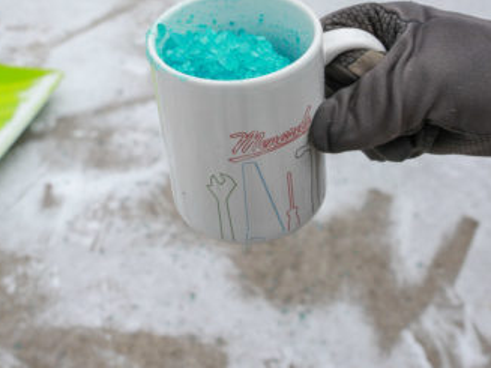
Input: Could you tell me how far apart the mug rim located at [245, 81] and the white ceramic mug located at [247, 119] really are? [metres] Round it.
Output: Roughly 0.02 m.
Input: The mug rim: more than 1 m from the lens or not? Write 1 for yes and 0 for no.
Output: 0
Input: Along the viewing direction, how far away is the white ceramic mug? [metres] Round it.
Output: 0.46 m.
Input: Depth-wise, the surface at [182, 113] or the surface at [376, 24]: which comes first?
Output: The surface at [182, 113], I think.
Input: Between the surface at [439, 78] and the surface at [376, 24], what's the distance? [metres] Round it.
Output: approx 0.06 m
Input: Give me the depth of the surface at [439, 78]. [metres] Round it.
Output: The camera is 0.50 m from the surface at [439, 78].
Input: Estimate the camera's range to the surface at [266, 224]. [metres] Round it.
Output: The surface at [266, 224] sits about 0.51 m away.
